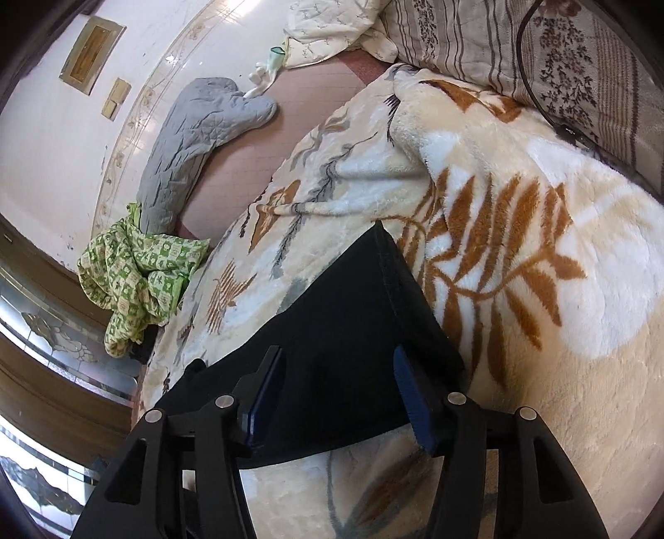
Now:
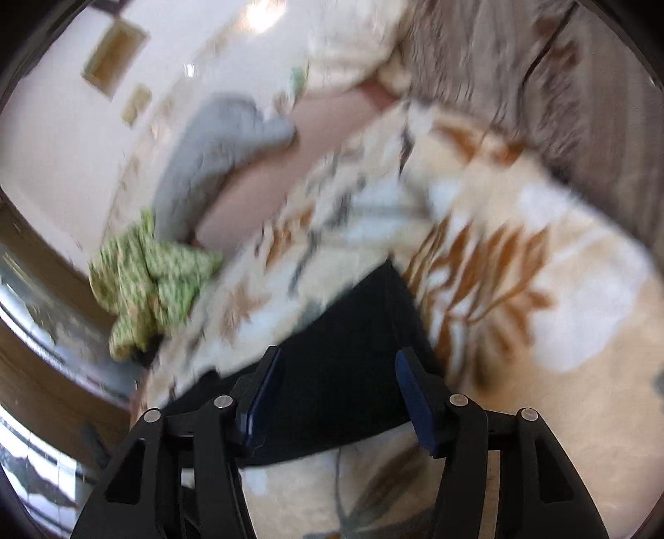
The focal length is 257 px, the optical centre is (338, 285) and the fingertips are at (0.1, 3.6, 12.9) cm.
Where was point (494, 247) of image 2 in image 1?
[506, 204]
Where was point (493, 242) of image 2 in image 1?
[504, 198]
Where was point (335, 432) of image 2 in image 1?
[334, 431]
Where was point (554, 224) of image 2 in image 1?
[571, 177]
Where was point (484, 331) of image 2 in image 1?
[499, 308]
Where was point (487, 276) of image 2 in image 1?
[499, 240]
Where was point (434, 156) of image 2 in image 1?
[425, 106]
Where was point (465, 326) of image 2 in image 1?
[475, 302]
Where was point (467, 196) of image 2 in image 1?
[468, 146]
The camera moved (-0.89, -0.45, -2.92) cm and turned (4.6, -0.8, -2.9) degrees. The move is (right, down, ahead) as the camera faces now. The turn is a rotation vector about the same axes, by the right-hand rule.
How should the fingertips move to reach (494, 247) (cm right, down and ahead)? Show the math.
In image 1: (506, 204)
Lens distortion: too large to triangulate
Estimated depth ~ 12.3 cm
Right of the camera ~ 8.7 cm
Down from the camera ~ -2.1 cm
From the fingertips = (right, down, depth) - fingertips = (8.7, -2.1, 12.3) - (0.1, 3.6, 12.9) = (8.6, -5.7, -0.6) cm
Would the fingertips close on that exact spot? no
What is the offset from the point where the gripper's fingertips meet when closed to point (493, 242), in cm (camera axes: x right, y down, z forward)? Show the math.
In image 1: (504, 198)
Lens distortion: too large to triangulate
Estimated depth ~ 12.3 cm
Right of the camera ~ 8.7 cm
Down from the camera ~ -2.4 cm
From the fingertips = (right, down, depth) - fingertips = (8.7, -2.4, 12.3) - (0.1, 3.6, 12.9) = (8.6, -6.0, -0.6) cm
Would the fingertips close on that exact spot? no
